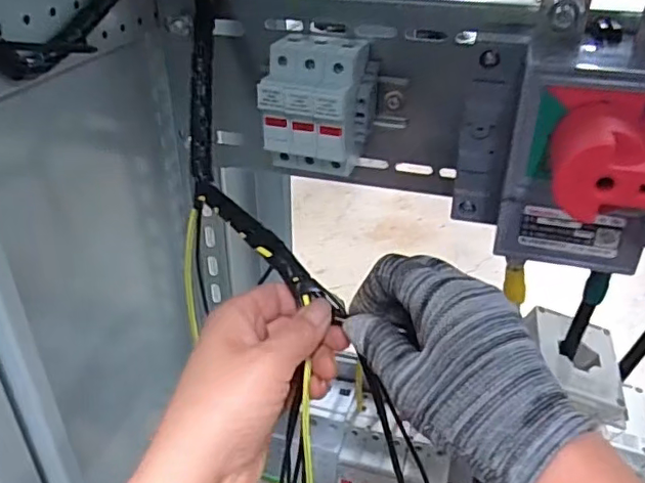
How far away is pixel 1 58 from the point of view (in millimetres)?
273

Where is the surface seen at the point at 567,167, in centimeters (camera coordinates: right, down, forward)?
(10.2, -3.1, 24.3)

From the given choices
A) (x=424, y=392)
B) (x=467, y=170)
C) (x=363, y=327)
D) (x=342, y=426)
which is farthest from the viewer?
(x=342, y=426)

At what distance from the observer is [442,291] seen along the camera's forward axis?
279 millimetres

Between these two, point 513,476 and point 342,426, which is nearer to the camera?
point 513,476

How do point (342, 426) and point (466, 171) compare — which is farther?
point (342, 426)

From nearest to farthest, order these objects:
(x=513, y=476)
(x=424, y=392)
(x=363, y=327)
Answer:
(x=513, y=476)
(x=424, y=392)
(x=363, y=327)

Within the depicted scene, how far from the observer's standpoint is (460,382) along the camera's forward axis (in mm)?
262

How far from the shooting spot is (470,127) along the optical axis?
332 mm

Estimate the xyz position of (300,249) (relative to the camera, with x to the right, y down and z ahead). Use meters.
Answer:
(-0.090, 0.031, 2.386)

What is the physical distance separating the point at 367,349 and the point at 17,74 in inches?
8.73

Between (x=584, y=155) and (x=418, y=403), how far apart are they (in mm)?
132

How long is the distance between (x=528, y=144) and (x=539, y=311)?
17.3 centimetres

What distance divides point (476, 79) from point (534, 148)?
0.058 meters

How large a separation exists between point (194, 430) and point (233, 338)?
0.174 ft

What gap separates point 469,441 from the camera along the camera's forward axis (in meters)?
0.256

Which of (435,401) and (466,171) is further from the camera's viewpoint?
(466,171)

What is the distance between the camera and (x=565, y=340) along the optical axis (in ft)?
1.314

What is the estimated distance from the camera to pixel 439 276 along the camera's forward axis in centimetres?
29.0

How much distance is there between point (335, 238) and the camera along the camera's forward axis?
7.744 ft

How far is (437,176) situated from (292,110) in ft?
0.393

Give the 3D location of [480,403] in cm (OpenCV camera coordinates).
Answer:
(7.0, 7.1, 25.6)

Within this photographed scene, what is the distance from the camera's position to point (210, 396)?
0.902 feet
